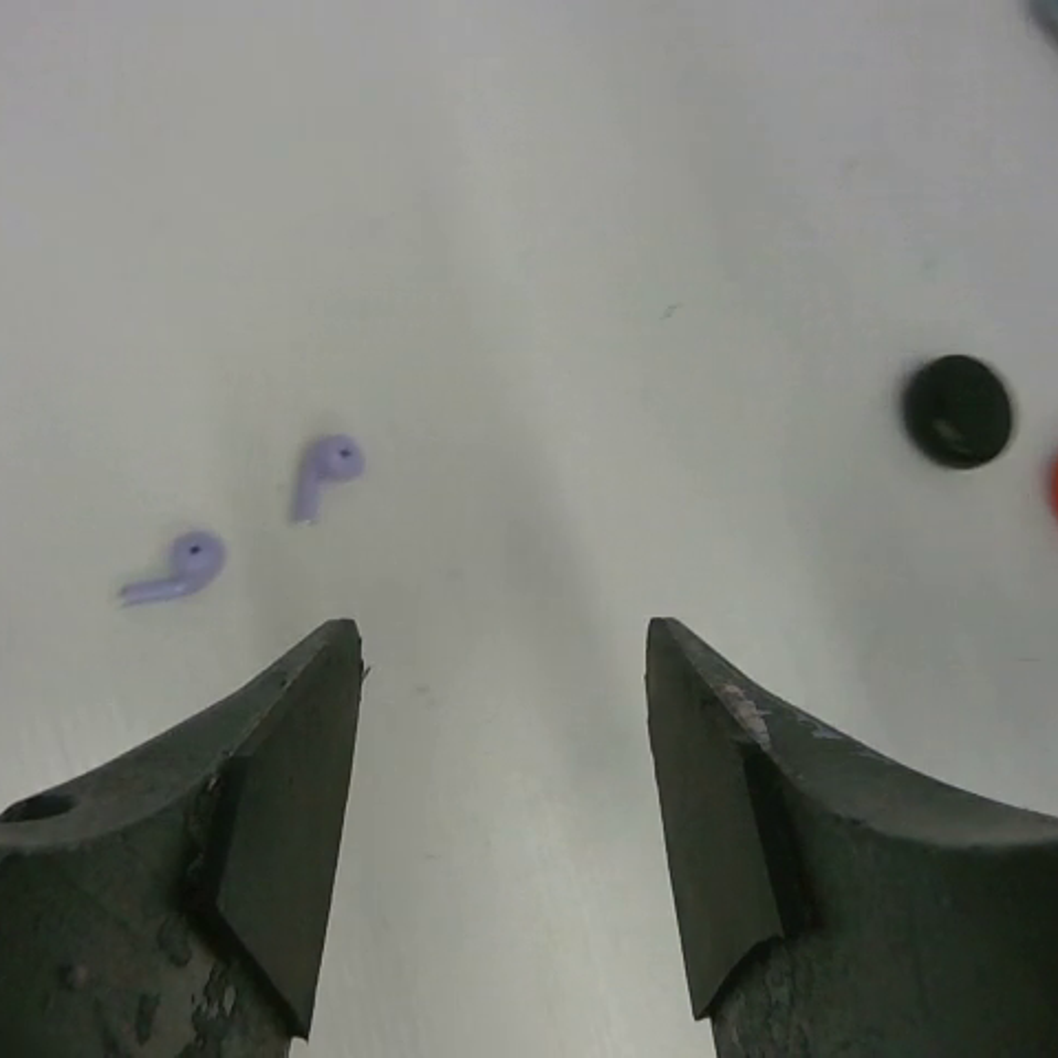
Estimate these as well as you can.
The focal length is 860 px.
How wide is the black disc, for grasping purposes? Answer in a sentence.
To grasp the black disc, the gripper must open about 48 millimetres.
